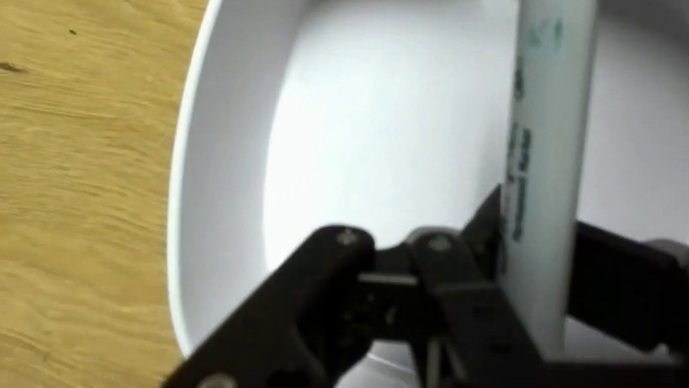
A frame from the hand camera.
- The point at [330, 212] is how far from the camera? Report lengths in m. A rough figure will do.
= 0.25
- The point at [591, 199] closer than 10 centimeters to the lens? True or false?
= false
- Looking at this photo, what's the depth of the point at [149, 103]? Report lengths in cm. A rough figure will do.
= 26
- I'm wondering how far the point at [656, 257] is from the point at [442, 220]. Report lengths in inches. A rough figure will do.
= 4
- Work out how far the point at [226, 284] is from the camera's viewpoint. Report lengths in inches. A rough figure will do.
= 9
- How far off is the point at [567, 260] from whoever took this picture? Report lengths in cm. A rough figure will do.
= 13
